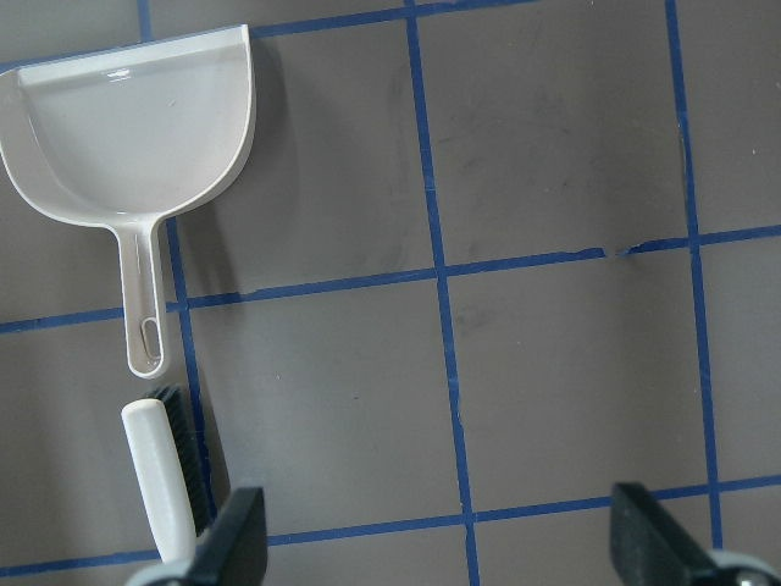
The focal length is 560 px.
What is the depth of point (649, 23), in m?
0.509
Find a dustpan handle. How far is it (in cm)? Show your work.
Pixel: (139, 250)
Opposite edges: (124, 302), (164, 299)
Span in the image = √((164 - 124)² + (302 - 299)²) = 40 px
True span ≈ 3.2 cm
Distance = focal length × true span / span in the image = 560 × 3.2 / 40 = 44.8 cm
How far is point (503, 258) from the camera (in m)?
0.525
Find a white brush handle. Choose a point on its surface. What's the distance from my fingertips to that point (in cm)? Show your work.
Where the fingertips would meet: pixel (435, 501), depth ≈ 16.0 cm
White brush handle: pixel (148, 430), depth ≈ 48.3 cm
Forward = object depth - fingertip depth = 48.3 - 16.0 = 32.3 cm
Right of the fingertips ≈ -22.4 cm
Down from the fingertips ≈ 6.1 cm
Total distance = √(forward² + right² + down²) = √(32.3² + (-22.4)² + 6.1²) = 39.8 cm
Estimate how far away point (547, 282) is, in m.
0.526
